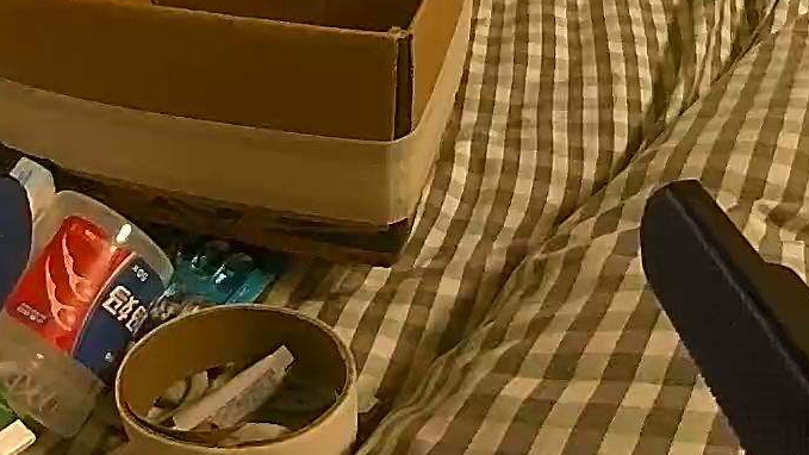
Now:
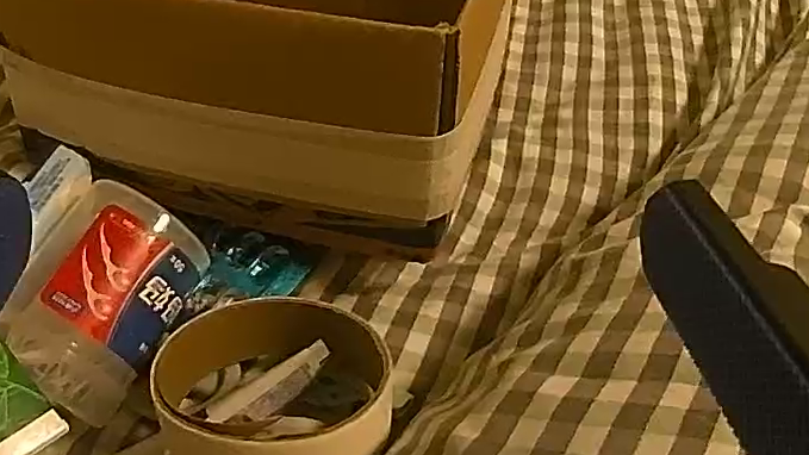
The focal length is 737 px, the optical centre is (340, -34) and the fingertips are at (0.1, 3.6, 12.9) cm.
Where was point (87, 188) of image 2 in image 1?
[50, 200]
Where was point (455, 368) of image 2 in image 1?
[422, 372]
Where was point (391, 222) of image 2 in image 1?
[352, 226]
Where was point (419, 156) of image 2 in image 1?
[378, 160]
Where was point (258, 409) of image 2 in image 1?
[225, 416]
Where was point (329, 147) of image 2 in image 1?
[289, 153]
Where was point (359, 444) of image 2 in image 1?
[324, 450]
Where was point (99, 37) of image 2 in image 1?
[59, 50]
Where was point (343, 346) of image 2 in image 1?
[307, 351]
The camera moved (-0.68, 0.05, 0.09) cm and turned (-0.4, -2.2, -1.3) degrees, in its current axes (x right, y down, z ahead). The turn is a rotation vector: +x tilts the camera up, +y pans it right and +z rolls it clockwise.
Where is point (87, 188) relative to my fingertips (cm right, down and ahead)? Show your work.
Match in image 1: (50, 200)
Lens distortion: too large to triangulate
Estimated depth ≈ 28.2 cm
Right of the camera ≈ -10.4 cm
Down from the camera ≈ 9.2 cm
Offset = (right, down, depth) - fingertips = (-10.4, 9.2, 28.2) - (0.1, 3.6, 12.9) = (-10.5, 5.6, 15.3) cm
Would closing now pinch that exact spot? no
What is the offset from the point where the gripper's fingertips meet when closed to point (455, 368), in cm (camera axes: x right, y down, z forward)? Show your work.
Match in image 1: (422, 372)
Lens distortion: too large to triangulate
Estimated depth ≈ 27.1 cm
Right of the camera ≈ 4.8 cm
Down from the camera ≈ 16.7 cm
Offset = (right, down, depth) - fingertips = (4.8, 16.7, 27.1) - (0.1, 3.6, 12.9) = (4.7, 13.1, 14.2) cm
Would closing now pinch that exact spot? no
